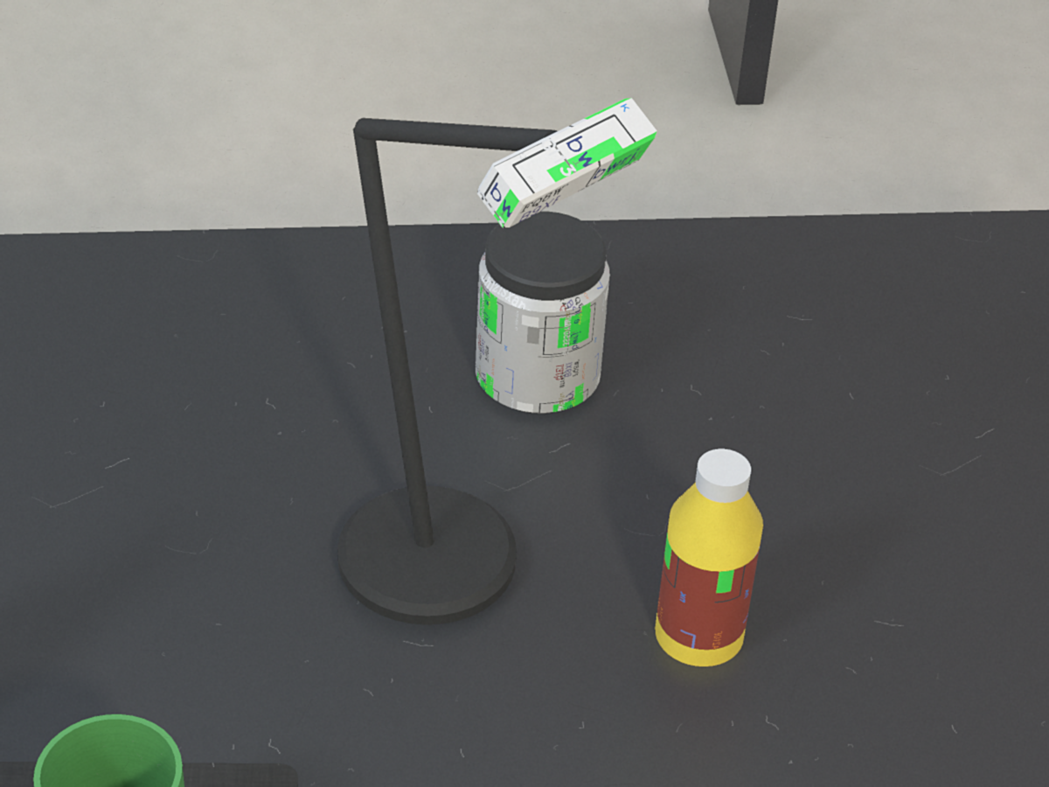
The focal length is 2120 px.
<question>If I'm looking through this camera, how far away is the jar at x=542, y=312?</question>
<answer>1.4 meters</answer>
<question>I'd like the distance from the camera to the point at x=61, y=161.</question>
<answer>2.6 meters</answer>
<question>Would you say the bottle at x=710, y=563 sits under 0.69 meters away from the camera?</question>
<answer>no</answer>
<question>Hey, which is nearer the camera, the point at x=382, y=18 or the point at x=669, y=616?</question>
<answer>the point at x=669, y=616</answer>
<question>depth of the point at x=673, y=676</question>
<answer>1.3 meters</answer>
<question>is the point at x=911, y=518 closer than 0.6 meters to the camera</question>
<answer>no</answer>
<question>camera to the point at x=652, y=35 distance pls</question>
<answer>2.9 meters</answer>
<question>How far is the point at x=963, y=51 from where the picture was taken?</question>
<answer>2.9 meters</answer>
